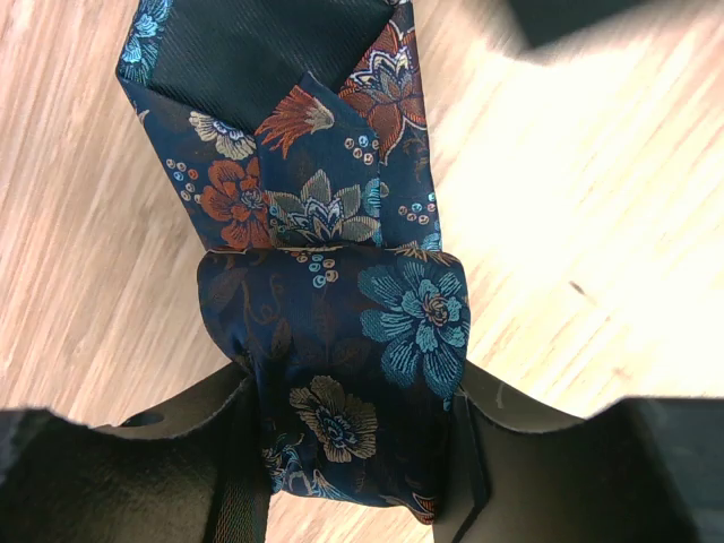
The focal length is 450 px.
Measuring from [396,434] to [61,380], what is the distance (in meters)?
0.13

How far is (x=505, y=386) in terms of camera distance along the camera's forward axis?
0.293 ft

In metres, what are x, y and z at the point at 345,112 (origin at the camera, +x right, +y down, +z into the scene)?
(-0.004, -0.041, 0.113)

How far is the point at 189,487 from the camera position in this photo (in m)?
0.06

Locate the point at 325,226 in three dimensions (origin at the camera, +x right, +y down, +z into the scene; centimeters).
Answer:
(-1.0, -1.2, 11.6)

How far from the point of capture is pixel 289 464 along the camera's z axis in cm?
10.5

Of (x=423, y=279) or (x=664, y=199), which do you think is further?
(x=664, y=199)

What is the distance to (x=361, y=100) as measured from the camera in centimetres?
11.7

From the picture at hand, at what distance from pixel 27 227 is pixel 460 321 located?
13.6 cm

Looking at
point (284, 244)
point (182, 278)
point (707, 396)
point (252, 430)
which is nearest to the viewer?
point (252, 430)

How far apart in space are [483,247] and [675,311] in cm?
7.2

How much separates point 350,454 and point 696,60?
14.2 cm

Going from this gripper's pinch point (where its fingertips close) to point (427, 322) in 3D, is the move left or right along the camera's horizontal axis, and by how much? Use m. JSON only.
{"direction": "right", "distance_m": 0.017}

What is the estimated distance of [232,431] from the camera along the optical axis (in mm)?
71

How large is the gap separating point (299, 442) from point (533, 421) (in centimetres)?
5.8

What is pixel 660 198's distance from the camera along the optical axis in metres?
0.14

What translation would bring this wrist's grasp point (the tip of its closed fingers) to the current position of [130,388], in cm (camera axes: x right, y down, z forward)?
(-8.1, 2.3, 1.0)

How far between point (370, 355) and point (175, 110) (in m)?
0.08

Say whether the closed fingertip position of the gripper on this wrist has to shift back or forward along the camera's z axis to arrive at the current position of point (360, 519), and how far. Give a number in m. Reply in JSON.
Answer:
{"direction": "forward", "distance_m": 0.034}

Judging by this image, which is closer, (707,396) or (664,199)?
(664,199)

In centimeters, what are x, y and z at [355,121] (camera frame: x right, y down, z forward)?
(-0.2, -3.9, 11.3)

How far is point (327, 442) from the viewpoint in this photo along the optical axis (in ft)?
0.33

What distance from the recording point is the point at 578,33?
12.1cm

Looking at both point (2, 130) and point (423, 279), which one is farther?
point (2, 130)

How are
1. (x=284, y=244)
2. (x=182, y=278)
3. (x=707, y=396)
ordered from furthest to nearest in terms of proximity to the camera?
(x=707, y=396) → (x=182, y=278) → (x=284, y=244)

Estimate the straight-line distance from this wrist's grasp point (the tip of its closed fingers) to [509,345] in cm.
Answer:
5.5

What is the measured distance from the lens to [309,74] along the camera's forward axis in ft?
0.38
